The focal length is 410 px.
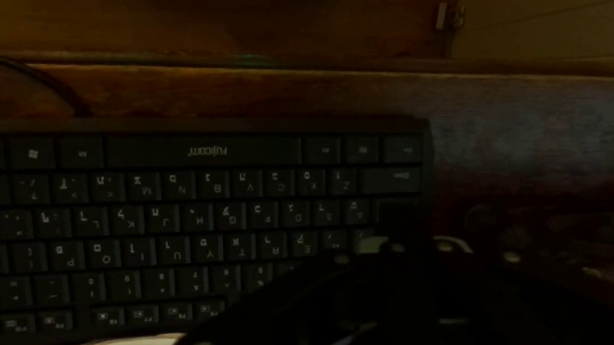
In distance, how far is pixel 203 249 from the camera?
0.804 ft

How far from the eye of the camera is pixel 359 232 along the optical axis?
0.26 meters

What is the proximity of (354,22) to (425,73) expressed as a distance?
984 millimetres

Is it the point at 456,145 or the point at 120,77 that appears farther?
the point at 456,145

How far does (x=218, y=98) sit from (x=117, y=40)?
100.9cm

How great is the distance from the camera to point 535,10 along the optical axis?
880 mm

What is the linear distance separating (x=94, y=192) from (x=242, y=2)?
1.01m

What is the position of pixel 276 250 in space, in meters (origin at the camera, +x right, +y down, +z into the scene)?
(-0.018, 0.049, 0.251)

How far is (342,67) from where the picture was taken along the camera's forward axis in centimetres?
25.7

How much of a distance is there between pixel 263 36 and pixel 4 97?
972 millimetres

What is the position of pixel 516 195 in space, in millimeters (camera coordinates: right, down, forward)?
(153, 17, 289)

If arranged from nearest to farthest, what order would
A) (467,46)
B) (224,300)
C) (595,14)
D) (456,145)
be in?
(224,300), (456,145), (595,14), (467,46)

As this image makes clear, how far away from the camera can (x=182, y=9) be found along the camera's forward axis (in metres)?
1.11

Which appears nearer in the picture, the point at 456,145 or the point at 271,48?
the point at 456,145

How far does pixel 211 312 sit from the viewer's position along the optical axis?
0.25 metres

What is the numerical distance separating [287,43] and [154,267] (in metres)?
1.01

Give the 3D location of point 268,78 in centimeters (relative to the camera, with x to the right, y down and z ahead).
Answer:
(-2.3, -5.8, 25.3)

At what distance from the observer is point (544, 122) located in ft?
0.92

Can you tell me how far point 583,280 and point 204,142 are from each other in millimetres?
193

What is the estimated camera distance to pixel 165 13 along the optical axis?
1106 mm

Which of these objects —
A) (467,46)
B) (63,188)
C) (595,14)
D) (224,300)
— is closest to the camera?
(63,188)

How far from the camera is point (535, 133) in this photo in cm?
28.1

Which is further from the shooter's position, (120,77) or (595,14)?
(595,14)
